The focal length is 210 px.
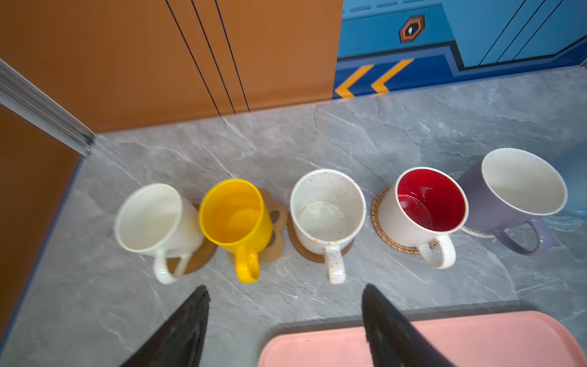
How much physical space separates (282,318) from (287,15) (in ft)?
1.461

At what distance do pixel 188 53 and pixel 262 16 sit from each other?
5.99 inches

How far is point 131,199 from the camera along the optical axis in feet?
0.876

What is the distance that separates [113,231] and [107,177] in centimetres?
12.4

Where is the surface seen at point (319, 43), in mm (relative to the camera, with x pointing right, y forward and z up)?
(63, 388, 240)

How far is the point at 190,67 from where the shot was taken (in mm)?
405

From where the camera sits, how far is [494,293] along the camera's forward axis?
0.922 ft

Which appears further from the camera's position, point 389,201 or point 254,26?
point 254,26

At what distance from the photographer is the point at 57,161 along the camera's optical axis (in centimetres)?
46.1

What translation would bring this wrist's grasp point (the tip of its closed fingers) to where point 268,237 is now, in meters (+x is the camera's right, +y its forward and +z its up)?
(-0.025, 0.207, -0.028)

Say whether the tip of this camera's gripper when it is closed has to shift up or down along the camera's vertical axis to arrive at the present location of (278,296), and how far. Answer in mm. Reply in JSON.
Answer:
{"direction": "down", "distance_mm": 110}

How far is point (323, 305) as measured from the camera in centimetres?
29.3

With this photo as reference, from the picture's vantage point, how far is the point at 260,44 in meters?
0.382

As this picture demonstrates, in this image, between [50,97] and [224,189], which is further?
[50,97]

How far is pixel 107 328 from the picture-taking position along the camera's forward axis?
0.306 metres

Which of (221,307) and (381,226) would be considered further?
(381,226)

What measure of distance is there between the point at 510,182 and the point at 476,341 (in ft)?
0.691

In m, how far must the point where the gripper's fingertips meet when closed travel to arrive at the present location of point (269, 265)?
0.243

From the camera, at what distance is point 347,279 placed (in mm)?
305

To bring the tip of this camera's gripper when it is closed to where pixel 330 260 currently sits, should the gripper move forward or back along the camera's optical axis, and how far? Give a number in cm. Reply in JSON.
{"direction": "forward", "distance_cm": 13.3}

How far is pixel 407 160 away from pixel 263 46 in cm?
33.2

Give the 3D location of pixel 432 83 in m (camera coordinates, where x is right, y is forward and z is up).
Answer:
(0.343, 0.483, 0.212)

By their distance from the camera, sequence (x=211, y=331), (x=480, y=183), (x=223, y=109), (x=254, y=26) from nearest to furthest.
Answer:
(x=480, y=183), (x=211, y=331), (x=254, y=26), (x=223, y=109)

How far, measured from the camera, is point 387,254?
1.035 feet

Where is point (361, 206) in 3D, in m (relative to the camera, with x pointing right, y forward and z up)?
(0.092, 0.250, -0.030)

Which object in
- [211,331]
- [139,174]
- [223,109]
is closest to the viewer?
[211,331]

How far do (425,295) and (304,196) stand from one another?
212 millimetres
